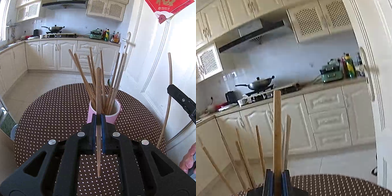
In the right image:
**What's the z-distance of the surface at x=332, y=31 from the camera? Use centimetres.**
It's 184.8 cm away.

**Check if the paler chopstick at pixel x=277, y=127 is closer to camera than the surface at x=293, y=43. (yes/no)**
yes

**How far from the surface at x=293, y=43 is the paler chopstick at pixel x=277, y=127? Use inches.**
Somewhere around 87.3 in.

